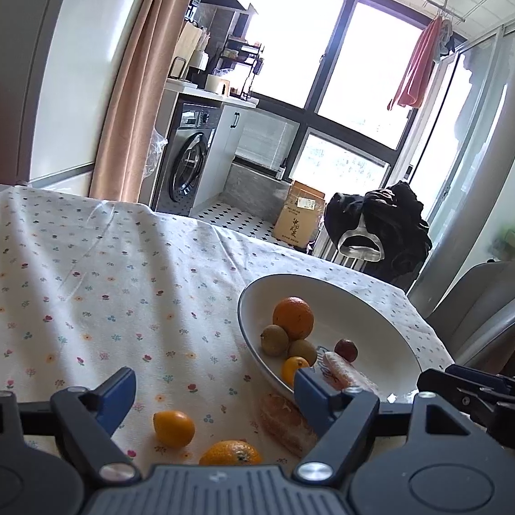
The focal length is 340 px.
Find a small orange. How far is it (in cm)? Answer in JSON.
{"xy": [173, 427], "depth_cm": 20.1}
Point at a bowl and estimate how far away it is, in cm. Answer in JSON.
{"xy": [342, 315], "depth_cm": 37.0}
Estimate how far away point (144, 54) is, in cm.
91.6
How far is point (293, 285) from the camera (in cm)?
36.6
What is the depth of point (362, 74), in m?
2.059
